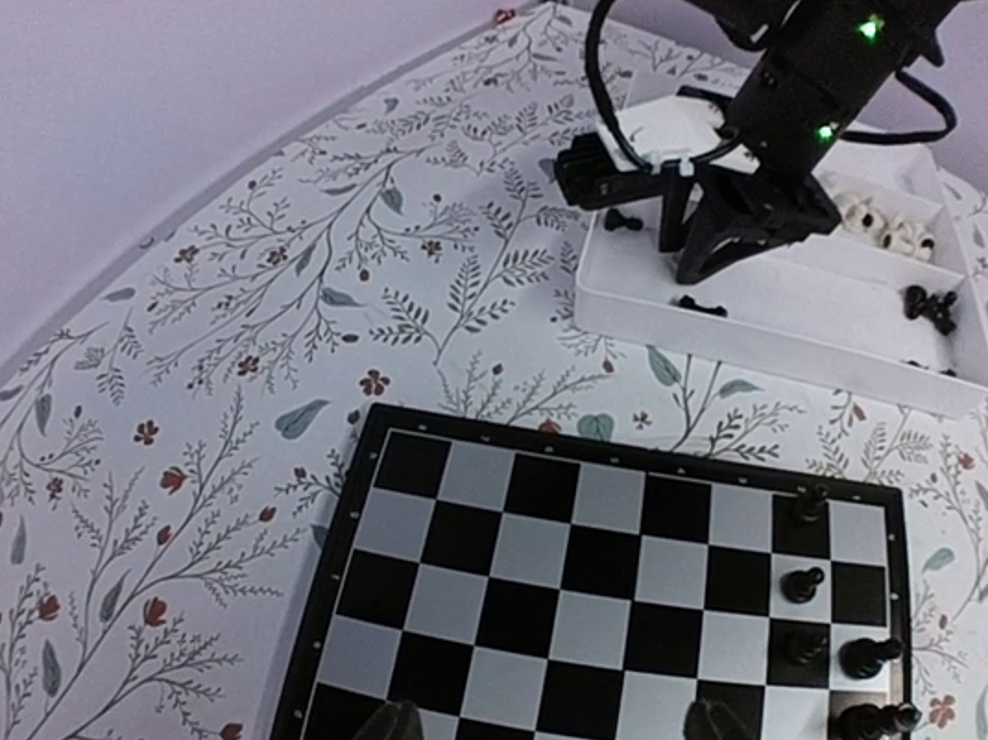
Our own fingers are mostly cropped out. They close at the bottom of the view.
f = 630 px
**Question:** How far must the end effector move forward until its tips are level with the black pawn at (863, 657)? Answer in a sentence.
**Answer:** Looking down the gripper's axis, the fingertips are behind the black pawn at (863, 657) by 0.112 m.

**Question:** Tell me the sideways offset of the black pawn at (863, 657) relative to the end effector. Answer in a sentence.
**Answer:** Centering the tool tip on the black pawn at (863, 657) calls for a sideways translation of 0.138 m right.

